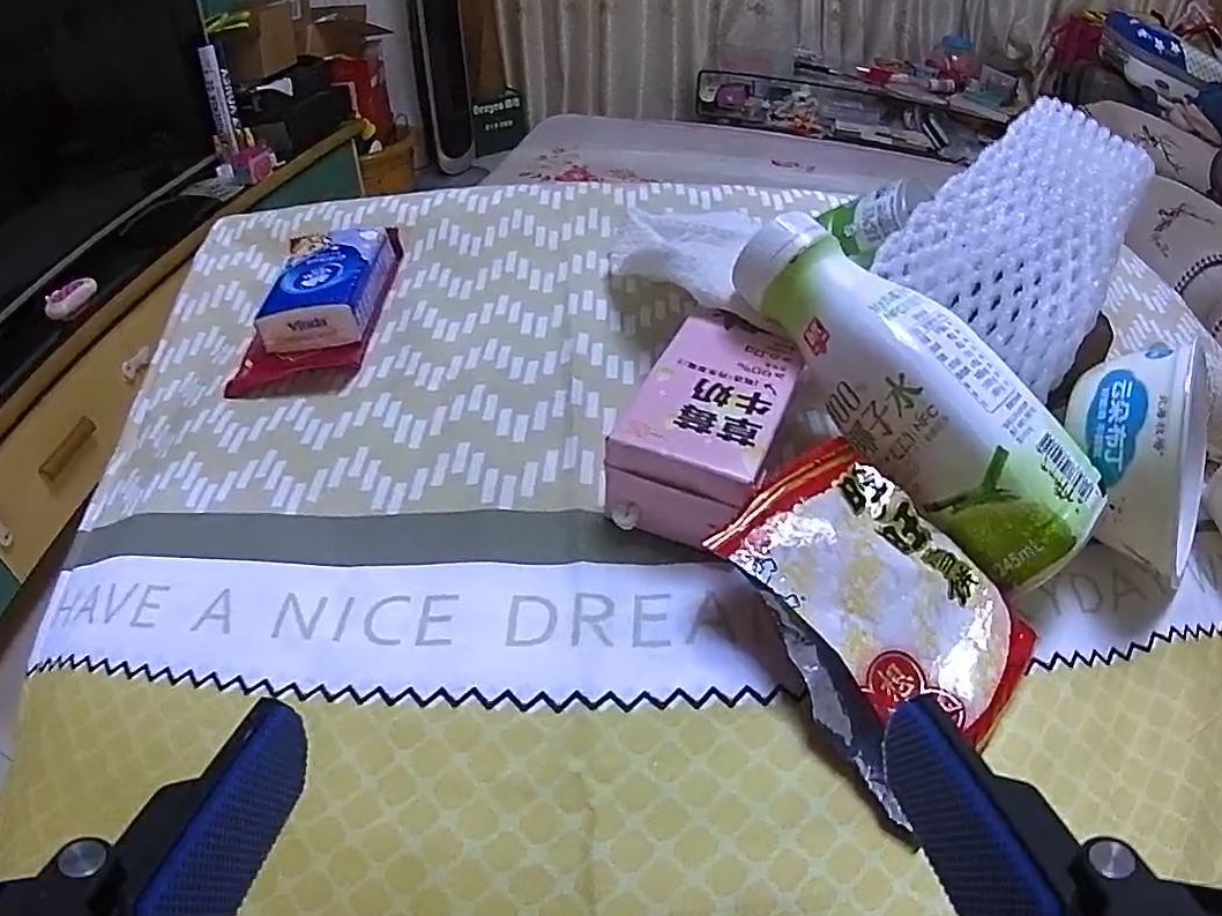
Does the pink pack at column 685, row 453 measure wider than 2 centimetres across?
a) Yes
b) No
a
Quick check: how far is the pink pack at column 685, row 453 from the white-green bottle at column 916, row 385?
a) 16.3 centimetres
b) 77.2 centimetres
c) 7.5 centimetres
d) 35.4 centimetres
c
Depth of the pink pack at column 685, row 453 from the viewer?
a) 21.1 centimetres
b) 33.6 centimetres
a
